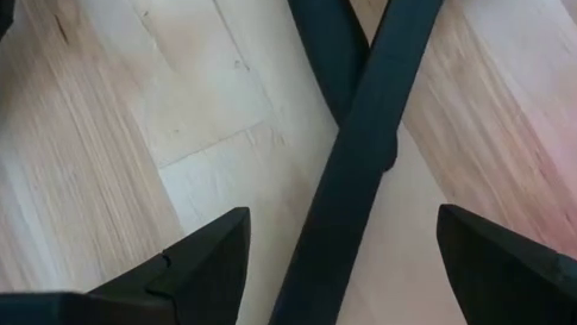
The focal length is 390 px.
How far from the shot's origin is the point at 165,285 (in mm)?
64

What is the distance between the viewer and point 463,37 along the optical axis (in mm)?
149

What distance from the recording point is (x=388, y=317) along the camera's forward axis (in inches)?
5.10

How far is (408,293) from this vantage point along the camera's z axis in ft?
0.43

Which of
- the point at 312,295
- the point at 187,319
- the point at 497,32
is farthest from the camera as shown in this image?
the point at 497,32

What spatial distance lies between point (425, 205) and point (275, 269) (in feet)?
0.19

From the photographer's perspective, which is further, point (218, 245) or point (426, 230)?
point (426, 230)

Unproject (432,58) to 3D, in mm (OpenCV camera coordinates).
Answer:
(57, -41, 147)

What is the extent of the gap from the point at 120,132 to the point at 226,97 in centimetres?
3.8

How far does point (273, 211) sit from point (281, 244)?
1.2 centimetres

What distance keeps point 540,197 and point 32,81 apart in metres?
0.19

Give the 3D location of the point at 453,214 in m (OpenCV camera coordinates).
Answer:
(0.042, 0.013, 0.096)

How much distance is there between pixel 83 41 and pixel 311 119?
0.09 m

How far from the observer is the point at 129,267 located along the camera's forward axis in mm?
129

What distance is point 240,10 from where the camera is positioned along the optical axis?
0.485 feet

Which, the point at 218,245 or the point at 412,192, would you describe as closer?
the point at 218,245

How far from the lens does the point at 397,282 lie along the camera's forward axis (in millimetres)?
132

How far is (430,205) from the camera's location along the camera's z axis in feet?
0.45

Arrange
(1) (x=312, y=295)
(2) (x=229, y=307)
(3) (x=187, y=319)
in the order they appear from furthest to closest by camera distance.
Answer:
1. (1) (x=312, y=295)
2. (2) (x=229, y=307)
3. (3) (x=187, y=319)

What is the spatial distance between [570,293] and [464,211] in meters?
0.04

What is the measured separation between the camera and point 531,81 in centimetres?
14.8

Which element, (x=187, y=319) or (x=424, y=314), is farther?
(x=424, y=314)

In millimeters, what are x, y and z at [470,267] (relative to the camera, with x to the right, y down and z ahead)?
(42, 24, 86)
